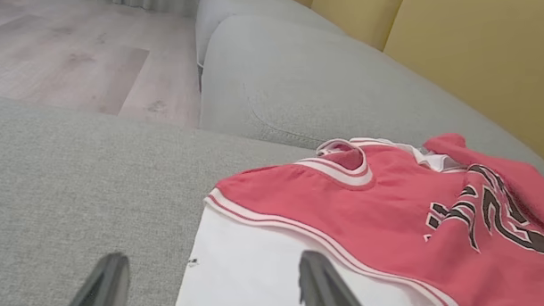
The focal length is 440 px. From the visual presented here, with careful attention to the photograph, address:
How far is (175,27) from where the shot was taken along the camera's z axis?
310.6 cm

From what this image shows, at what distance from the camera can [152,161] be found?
328mm

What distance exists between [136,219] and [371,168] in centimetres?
24.7

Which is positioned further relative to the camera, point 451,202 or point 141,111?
point 141,111

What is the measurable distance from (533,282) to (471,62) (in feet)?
3.266

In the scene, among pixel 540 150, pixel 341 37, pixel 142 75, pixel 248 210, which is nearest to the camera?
pixel 248 210

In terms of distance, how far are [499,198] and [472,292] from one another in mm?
161

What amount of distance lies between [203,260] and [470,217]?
0.606 ft

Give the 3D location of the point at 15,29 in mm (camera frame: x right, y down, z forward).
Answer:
(-1229, -599, 2069)

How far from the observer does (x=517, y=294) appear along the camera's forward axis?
10.91 inches

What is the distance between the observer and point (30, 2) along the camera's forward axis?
8.959 ft

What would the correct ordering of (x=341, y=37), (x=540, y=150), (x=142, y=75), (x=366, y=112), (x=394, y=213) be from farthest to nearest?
(x=142, y=75) > (x=341, y=37) > (x=540, y=150) > (x=366, y=112) > (x=394, y=213)

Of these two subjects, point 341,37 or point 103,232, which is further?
point 341,37

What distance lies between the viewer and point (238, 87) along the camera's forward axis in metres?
0.822

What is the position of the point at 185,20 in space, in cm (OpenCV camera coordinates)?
(-64.8, -97.3, 341.0)

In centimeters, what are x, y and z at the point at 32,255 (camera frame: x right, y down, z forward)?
(-12.0, 5.0, 20.1)

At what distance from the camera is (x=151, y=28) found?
286.0 cm

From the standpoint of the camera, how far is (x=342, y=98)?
761 millimetres

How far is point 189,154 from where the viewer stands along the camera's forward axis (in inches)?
14.21

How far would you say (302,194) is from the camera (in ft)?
0.987

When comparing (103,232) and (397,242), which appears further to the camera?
(397,242)

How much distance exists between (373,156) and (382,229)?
6.49 inches

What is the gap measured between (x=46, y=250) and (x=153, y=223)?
6.4 centimetres
